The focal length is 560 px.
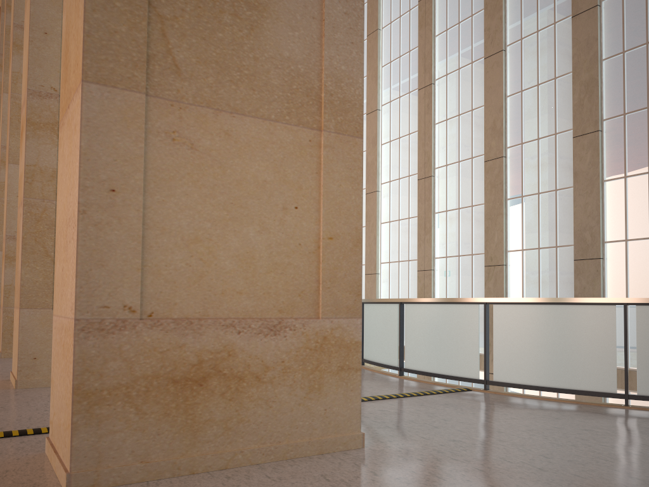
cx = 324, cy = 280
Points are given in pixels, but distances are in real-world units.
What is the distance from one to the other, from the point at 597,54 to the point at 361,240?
12.8 m

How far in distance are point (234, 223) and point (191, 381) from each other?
160 centimetres

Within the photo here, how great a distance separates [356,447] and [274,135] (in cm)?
351

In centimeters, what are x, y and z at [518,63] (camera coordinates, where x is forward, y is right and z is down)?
(1788, 617, -692)

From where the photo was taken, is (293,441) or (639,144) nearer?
(293,441)

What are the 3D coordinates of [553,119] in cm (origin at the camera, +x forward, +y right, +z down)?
(1671, 683, -479)

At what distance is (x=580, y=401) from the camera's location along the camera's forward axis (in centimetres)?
943

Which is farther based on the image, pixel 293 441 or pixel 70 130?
pixel 293 441

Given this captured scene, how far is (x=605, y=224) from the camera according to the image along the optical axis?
1522 cm

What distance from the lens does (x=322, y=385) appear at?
607 cm

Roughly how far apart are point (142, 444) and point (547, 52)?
55.1ft

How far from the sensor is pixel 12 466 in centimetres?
545

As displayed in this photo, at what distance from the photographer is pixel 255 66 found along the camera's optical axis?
228 inches

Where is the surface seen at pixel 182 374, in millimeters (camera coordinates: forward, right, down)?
(5262, -1335, 883)

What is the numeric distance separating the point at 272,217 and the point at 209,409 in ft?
6.67

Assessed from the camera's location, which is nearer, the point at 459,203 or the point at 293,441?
the point at 293,441

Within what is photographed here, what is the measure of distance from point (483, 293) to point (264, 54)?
47.6 feet

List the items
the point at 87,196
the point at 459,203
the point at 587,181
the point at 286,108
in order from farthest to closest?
the point at 459,203, the point at 587,181, the point at 286,108, the point at 87,196

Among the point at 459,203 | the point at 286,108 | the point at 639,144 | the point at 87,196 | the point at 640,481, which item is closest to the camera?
the point at 87,196

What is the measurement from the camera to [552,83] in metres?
16.8

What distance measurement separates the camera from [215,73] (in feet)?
18.3

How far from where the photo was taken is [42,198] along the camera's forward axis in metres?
10.6

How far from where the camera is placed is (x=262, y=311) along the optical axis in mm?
5758
